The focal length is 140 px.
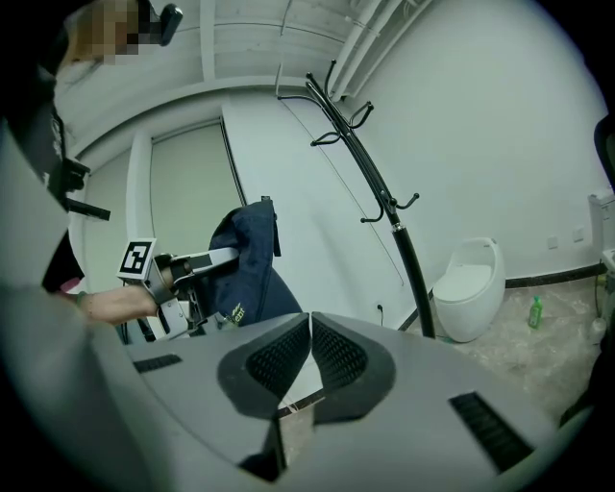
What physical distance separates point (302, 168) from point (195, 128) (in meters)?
1.192

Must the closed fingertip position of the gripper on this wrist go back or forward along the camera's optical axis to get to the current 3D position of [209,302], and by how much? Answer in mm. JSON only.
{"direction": "forward", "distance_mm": 94}

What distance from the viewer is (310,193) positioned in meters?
1.034

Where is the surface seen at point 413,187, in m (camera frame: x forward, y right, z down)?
(1.333, 1.154, -0.613)

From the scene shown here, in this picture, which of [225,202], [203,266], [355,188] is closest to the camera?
[203,266]

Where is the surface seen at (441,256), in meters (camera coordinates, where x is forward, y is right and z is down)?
(1.292, 1.494, 0.140)

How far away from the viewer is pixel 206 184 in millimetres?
970

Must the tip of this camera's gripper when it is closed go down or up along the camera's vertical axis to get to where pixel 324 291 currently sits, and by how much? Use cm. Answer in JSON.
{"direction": "down", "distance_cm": 26.8}

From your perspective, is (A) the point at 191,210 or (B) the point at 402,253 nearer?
(B) the point at 402,253

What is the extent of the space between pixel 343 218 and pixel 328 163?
50.1cm

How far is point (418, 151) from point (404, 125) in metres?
0.313

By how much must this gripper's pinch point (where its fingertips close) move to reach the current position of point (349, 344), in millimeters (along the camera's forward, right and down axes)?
(-40, 29, 1)

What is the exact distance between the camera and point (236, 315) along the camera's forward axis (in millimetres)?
177

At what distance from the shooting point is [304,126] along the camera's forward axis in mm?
1145

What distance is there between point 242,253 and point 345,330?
0.189 metres

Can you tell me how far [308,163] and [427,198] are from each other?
1.271 meters

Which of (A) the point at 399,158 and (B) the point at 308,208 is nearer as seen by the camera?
(B) the point at 308,208

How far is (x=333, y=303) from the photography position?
943 millimetres

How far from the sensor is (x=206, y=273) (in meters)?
0.187

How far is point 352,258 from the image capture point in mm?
1048

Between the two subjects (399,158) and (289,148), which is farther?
(399,158)

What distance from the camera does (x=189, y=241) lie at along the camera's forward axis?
2.866 feet

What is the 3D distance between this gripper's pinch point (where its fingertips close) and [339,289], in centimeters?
93.5

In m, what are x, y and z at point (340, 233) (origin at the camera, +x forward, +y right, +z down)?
(1.054, 0.237, -0.071)

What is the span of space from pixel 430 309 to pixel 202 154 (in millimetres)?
1816

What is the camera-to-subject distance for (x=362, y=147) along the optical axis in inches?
17.78

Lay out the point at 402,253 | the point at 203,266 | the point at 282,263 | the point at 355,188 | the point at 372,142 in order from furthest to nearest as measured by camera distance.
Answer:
the point at 372,142
the point at 355,188
the point at 282,263
the point at 402,253
the point at 203,266
